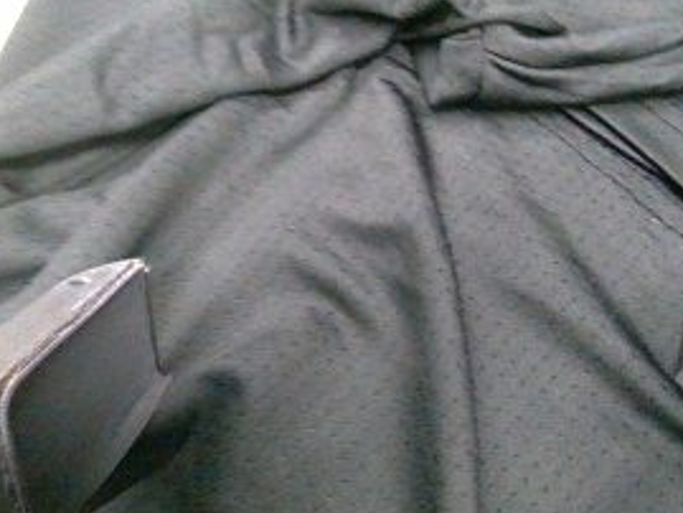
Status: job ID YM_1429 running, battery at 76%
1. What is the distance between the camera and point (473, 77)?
approximately 4.3 inches
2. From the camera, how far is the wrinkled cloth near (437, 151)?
approximately 4.4 inches
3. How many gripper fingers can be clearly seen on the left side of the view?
One gripper finger is clearly visible on the left.
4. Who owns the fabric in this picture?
I can't tell from the photo who owns the fabric.
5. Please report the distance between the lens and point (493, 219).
approximately 4.1 inches
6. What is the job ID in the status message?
The job ID is YM_1429.
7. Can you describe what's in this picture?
A dark grey, wrinkled piece of fabric with a pattern of tiny dots fills most of the view, with part of a gripper at the lower left.
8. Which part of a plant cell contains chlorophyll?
The chloroplasts.
